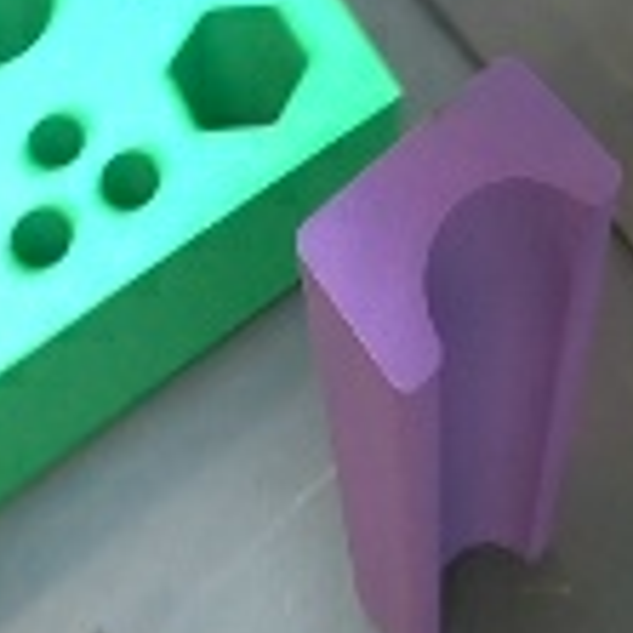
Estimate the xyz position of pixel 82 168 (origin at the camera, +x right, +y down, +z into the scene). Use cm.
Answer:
(-7.9, -3.9, 32.1)

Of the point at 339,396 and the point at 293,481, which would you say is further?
the point at 293,481

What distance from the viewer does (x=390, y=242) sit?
17.2 centimetres

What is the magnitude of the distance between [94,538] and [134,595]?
2.2 cm

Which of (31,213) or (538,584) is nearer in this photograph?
(538,584)

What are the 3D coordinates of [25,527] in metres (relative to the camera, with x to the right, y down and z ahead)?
(-0.097, 0.053, 0.325)

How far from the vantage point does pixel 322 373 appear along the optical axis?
0.199m

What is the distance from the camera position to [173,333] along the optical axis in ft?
1.073

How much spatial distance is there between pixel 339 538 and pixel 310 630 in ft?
0.081

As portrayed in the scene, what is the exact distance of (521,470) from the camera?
0.258 m

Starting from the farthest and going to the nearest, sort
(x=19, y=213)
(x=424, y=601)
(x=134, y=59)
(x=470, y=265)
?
1. (x=134, y=59)
2. (x=19, y=213)
3. (x=424, y=601)
4. (x=470, y=265)

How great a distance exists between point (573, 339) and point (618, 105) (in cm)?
15.6

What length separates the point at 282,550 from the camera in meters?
0.309

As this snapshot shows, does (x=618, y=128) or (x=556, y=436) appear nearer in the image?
(x=556, y=436)

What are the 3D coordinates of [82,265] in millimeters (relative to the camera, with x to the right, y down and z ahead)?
(-74, -13, 304)

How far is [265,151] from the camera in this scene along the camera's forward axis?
31.5 centimetres

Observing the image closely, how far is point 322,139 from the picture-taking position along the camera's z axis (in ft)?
1.034

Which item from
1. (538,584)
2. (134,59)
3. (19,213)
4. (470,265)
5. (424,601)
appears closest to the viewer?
(470,265)

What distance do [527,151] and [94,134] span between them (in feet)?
0.633

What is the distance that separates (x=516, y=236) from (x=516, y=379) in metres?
0.047

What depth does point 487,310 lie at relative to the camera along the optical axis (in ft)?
0.668

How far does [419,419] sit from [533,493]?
10.9cm

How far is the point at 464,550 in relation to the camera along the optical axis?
0.300 m
